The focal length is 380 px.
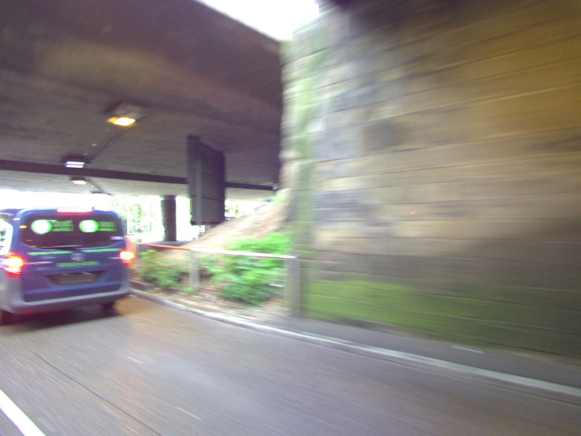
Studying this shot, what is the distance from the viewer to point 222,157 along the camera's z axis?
1534 centimetres

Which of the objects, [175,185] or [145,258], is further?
[175,185]

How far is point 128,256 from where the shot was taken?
6.38 meters

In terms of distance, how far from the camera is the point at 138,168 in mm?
18027

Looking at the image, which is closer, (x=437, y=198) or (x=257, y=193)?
(x=437, y=198)

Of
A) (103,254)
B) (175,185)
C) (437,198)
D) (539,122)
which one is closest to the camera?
(539,122)

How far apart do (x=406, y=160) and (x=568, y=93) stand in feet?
5.44

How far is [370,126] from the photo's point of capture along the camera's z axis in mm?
5131

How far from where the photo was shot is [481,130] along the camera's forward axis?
435cm

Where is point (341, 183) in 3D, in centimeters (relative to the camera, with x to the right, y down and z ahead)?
(70, -47, 539)

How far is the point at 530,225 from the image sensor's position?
3.97 m

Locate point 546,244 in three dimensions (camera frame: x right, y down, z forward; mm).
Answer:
(2526, 256, 3916)

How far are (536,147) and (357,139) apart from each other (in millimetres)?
2027

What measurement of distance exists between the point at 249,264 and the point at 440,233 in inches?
137

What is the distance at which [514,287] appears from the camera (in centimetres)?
407

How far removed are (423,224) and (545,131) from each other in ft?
4.88

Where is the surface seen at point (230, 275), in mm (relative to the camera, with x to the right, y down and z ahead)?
(-1088, 1011, 6780)

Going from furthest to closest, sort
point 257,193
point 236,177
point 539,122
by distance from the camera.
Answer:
point 257,193 → point 236,177 → point 539,122

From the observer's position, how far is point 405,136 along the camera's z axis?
15.7 feet

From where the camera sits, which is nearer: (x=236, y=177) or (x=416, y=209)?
(x=416, y=209)

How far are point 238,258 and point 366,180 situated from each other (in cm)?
281

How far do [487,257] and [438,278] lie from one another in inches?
21.4

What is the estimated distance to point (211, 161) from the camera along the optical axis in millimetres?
14239
